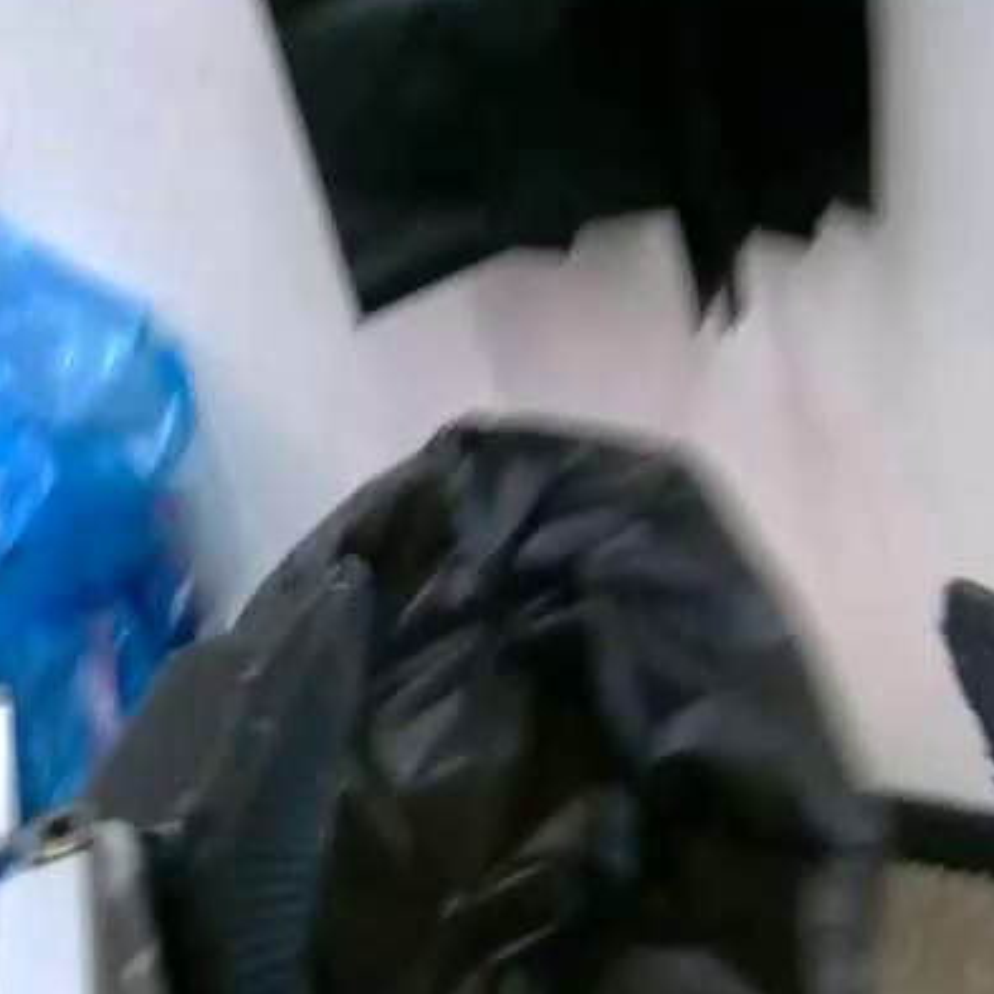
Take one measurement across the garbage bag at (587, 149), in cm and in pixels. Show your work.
True size ≈ 26.5 cm
Edges: (314, 149), (868, 149)
Size in pixels = 868 − 314 = 554 px
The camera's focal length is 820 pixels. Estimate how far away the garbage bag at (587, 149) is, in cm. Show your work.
Distance = focal length × true size / size in pixels = 820 × 26.5 / 554 = 39.2 cm
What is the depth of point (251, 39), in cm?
50.0
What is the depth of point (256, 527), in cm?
76.3
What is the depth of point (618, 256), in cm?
48.3
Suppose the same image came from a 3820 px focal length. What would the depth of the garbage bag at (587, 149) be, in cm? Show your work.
Distance = focal length × true size / size in pixels = 3820 × 26.5 / 554 = 182.7 cm
